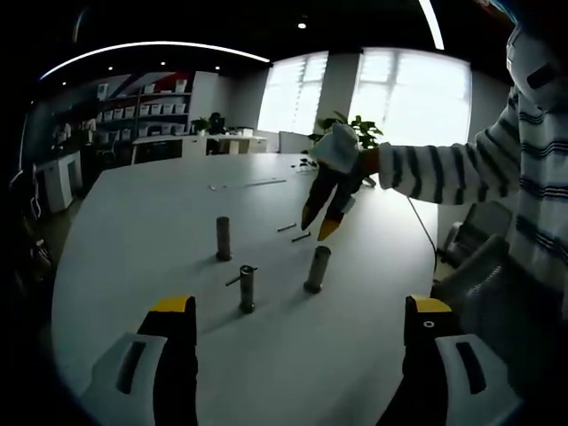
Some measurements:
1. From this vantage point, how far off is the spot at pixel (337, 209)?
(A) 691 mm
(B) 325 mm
B
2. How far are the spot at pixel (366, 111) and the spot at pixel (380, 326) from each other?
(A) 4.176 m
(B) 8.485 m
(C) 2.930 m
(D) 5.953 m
C
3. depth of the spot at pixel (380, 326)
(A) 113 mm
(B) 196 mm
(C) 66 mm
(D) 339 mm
B
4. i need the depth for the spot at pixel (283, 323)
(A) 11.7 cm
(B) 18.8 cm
B
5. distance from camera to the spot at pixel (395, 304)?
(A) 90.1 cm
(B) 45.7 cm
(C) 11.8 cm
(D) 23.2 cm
D
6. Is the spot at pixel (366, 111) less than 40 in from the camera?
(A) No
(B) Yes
A
